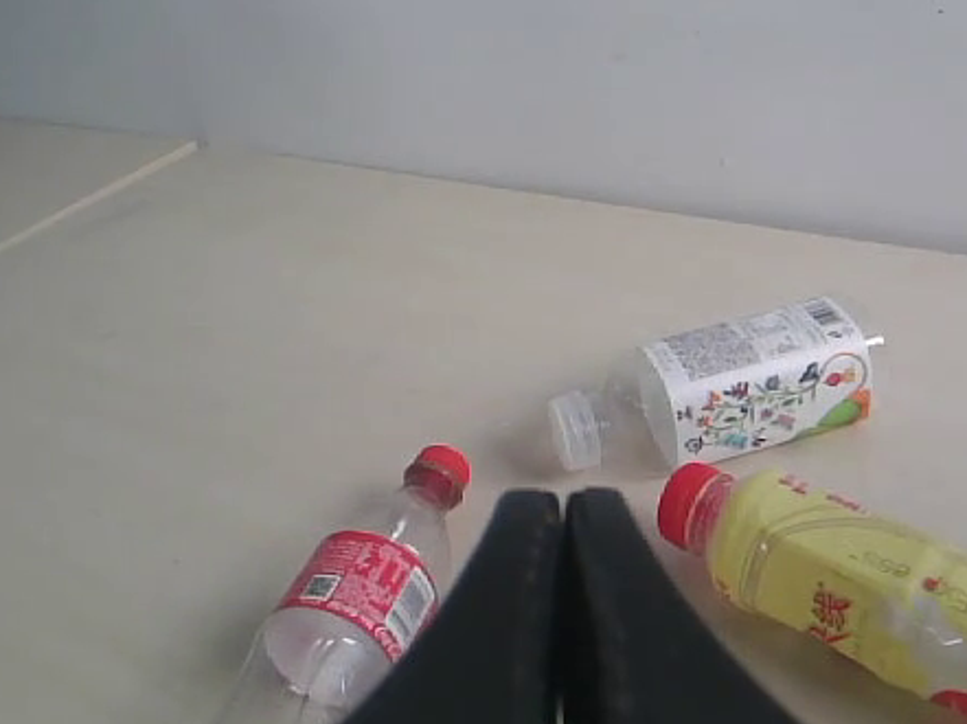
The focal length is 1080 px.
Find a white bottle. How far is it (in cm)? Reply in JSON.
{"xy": [726, 389], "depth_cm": 56.0}
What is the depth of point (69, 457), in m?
0.677
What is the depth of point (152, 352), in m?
0.778
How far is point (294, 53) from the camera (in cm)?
100.1
